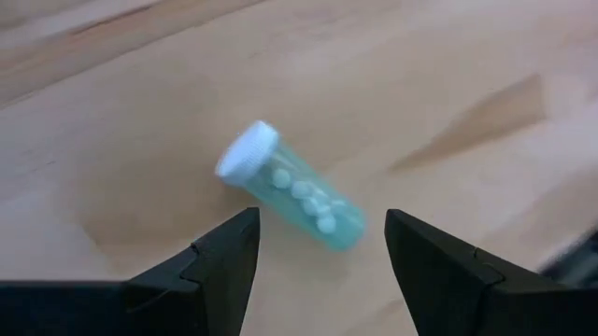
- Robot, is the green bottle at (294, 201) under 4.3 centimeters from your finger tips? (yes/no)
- yes
